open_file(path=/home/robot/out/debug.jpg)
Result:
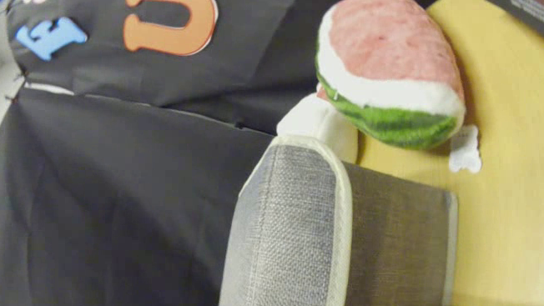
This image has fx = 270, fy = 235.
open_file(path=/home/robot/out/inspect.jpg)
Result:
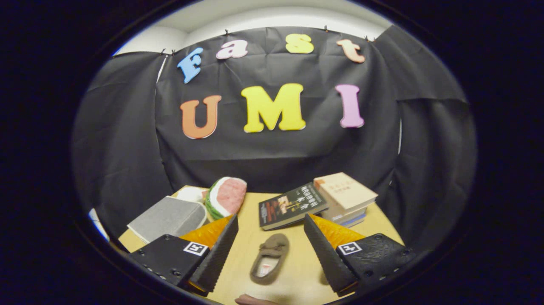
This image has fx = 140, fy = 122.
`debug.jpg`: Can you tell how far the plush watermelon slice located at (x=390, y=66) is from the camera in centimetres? 22 cm
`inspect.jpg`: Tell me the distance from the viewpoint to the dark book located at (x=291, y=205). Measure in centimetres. 51 cm
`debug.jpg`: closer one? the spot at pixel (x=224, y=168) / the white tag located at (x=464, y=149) the white tag located at (x=464, y=149)
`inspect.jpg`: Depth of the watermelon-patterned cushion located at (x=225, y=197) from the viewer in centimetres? 53 cm
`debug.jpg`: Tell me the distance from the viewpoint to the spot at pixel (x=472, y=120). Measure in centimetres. 23 cm
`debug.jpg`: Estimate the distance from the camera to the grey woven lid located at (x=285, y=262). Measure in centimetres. 13 cm
